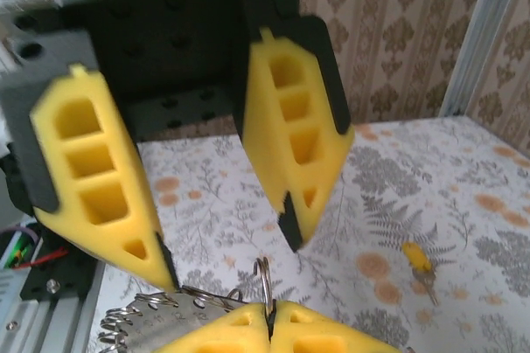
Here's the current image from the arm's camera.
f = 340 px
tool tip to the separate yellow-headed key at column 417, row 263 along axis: 26.4 centimeters
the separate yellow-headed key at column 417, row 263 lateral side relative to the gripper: right
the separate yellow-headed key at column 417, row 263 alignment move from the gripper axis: right 18.6 centimeters and down 18.3 centimeters
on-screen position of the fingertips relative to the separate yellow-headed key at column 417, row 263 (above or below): below
